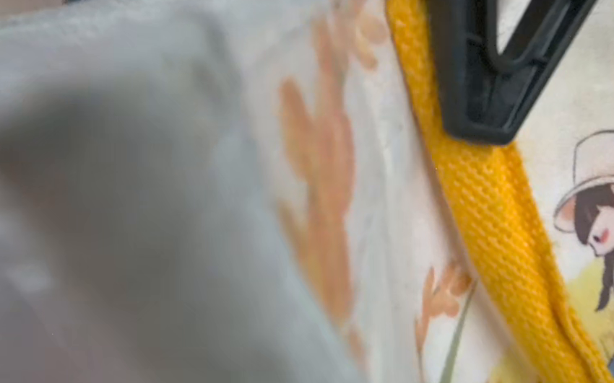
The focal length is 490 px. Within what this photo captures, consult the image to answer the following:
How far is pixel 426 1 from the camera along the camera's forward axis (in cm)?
8.5

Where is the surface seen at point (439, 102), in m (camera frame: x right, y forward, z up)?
(0.025, 0.086, 0.015)

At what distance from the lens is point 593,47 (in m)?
0.109

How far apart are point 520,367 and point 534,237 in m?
0.037

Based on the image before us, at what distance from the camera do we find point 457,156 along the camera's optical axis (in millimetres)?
93

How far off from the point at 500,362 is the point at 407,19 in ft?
0.262

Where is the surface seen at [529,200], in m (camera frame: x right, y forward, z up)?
(0.050, 0.101, -0.002)

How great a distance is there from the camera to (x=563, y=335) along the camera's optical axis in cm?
10.7

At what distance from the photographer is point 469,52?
81 mm

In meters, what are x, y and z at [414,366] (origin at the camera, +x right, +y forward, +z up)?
(0.022, 0.095, -0.032)

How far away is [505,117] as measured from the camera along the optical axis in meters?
0.084

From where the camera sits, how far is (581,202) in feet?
0.388

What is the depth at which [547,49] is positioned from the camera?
83 millimetres

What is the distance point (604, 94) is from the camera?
115 millimetres

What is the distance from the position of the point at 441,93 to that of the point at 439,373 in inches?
2.19
